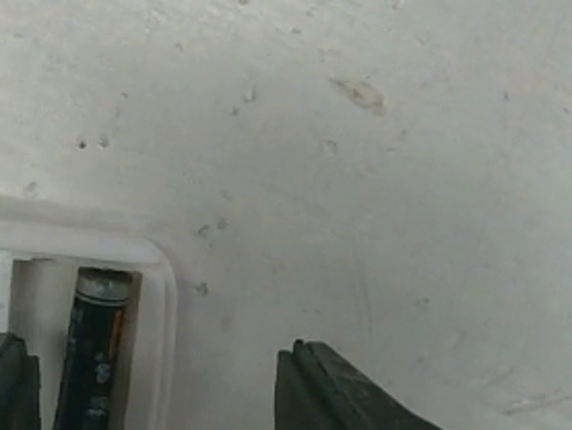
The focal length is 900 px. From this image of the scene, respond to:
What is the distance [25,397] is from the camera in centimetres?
13.5

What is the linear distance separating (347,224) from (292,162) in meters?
0.016

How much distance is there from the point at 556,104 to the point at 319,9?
0.046 m

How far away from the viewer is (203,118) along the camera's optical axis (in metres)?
0.161

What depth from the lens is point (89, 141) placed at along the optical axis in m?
0.159

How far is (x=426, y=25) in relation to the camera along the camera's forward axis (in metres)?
0.163

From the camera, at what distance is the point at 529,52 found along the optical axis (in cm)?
16.6

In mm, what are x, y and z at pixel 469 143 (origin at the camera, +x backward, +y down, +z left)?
(-168, -13, -32)

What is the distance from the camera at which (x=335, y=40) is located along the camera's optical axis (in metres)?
0.162

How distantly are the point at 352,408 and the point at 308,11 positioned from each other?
0.255ft

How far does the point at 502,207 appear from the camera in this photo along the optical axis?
0.561 ft

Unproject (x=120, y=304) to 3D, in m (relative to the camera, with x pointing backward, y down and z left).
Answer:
(-0.149, 0.015, 0.028)

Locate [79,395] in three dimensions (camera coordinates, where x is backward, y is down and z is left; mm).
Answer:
(-149, 31, 35)

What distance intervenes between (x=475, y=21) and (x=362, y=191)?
0.117 feet

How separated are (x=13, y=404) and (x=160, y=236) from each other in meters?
0.049

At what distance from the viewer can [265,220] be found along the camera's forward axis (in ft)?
0.544

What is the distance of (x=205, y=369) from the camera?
0.558 feet

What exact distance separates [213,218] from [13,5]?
0.170 feet
